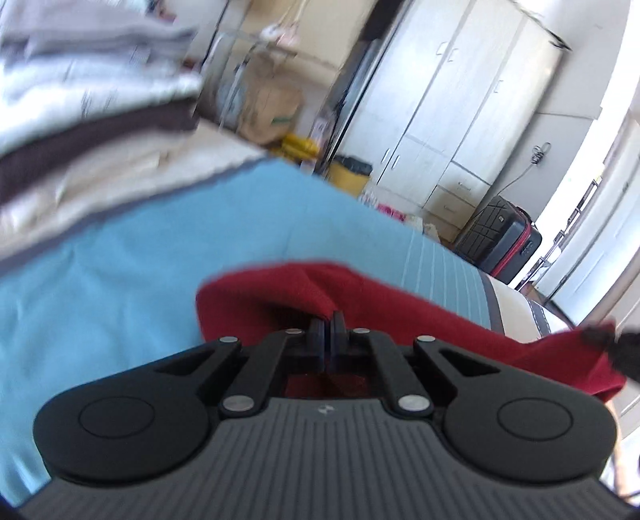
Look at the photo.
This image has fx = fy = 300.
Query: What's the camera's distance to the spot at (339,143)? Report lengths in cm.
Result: 173.0 cm, roughly.
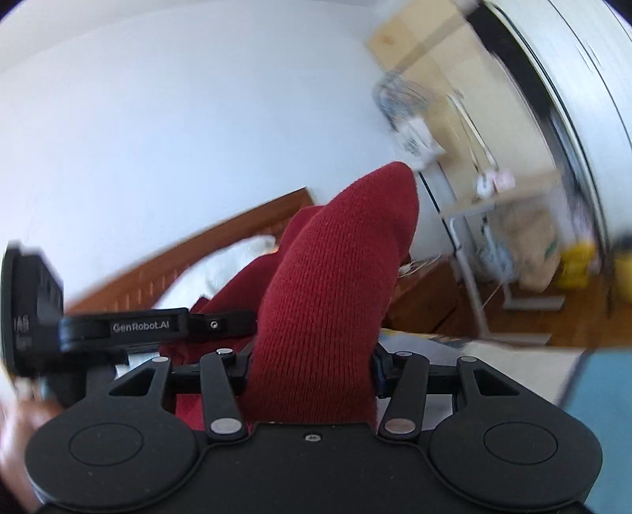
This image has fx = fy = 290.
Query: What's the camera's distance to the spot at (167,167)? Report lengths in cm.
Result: 108.5 cm, roughly.
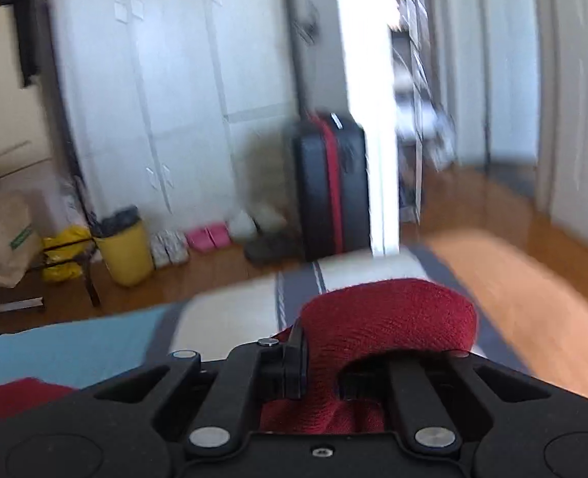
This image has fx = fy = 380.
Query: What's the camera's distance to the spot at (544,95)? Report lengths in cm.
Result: 137.7 cm, roughly.
